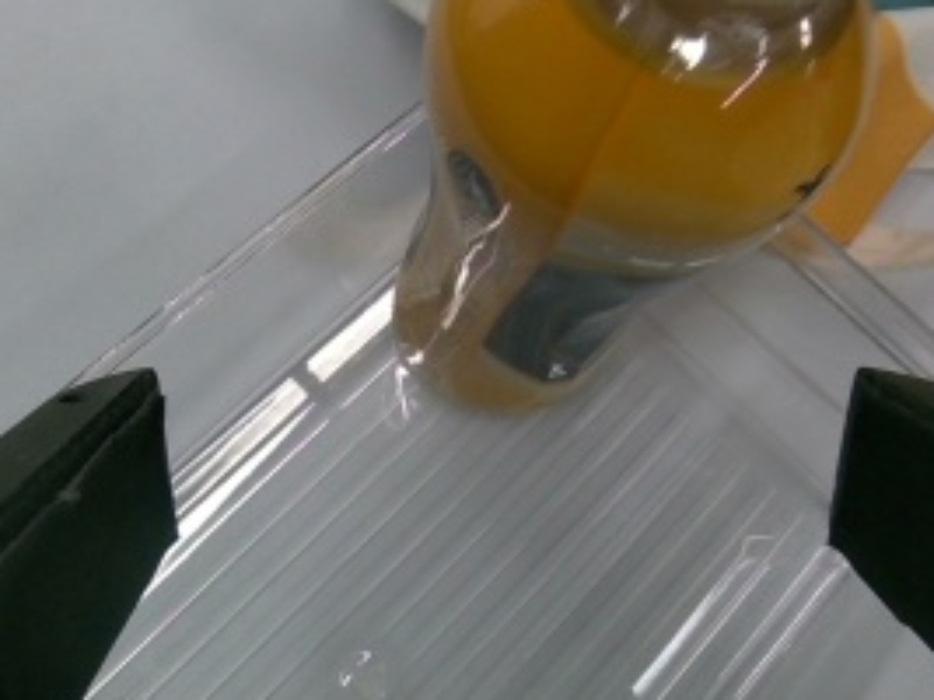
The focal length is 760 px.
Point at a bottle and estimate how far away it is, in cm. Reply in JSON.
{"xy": [638, 127], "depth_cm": 8.3}
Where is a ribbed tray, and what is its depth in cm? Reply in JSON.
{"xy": [526, 617], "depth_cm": 20.1}
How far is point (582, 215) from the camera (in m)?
0.093
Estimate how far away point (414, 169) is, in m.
0.233
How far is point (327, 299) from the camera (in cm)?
21.8
